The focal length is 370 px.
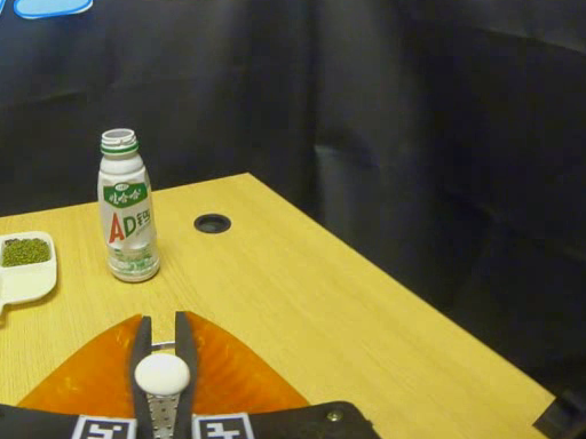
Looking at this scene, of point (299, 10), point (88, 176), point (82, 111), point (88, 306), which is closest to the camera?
point (88, 306)

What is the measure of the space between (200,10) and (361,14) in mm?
348

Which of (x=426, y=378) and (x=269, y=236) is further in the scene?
(x=269, y=236)

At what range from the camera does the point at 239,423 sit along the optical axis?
0.074 m

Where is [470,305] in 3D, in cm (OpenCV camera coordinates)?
(38.1, 20.8, 69.4)

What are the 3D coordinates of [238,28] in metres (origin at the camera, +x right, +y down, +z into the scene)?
(-0.093, -0.477, 0.718)

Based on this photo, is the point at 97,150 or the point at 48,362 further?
the point at 97,150

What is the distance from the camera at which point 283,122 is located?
34.89 inches

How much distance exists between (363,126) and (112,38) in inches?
21.97

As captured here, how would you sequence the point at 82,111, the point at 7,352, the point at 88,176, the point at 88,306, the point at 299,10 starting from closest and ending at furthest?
the point at 7,352, the point at 88,306, the point at 82,111, the point at 88,176, the point at 299,10

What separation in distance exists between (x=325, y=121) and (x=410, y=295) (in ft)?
1.867

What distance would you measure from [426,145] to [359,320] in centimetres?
46.6

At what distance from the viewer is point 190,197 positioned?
607mm

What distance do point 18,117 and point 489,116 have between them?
858 mm

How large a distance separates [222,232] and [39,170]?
1.329 ft

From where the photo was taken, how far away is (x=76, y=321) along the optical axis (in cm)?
33.0

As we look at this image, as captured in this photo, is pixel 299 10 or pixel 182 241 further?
pixel 299 10

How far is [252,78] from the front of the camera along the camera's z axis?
79.2 cm

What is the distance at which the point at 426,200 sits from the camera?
734 mm

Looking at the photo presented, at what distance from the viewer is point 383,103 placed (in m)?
0.733

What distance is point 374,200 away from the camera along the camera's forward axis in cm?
81.9

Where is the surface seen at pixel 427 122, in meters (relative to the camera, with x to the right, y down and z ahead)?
(0.274, -0.198, 0.680)

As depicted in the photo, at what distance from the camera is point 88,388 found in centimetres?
8.1
